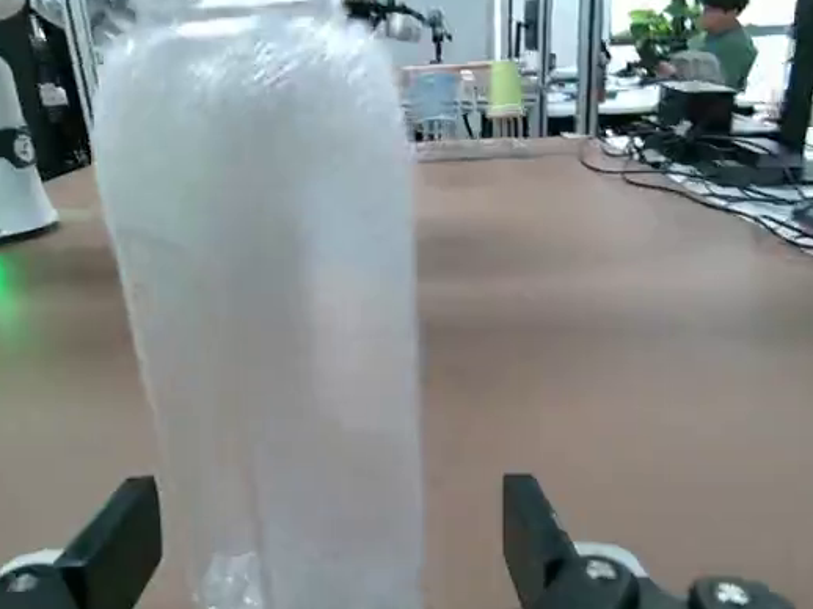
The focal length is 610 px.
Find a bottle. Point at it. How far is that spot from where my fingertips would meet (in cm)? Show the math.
Where the fingertips would meet: pixel (336, 480), depth ≈ 15.6 cm
Bottle: pixel (253, 156), depth ≈ 14.4 cm
Forward = object depth - fingertip depth = 14.4 - 15.6 = -1.2 cm
Right of the fingertips ≈ -1.9 cm
Down from the fingertips ≈ -8.1 cm
Distance = sqrt(forward^2 + right^2 + down^2) = sqrt((-1.2)^2 + (-1.9)^2 + (-8.1)^2) = 8.4 cm
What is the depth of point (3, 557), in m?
0.289
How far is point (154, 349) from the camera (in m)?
0.169
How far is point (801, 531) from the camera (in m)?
0.274
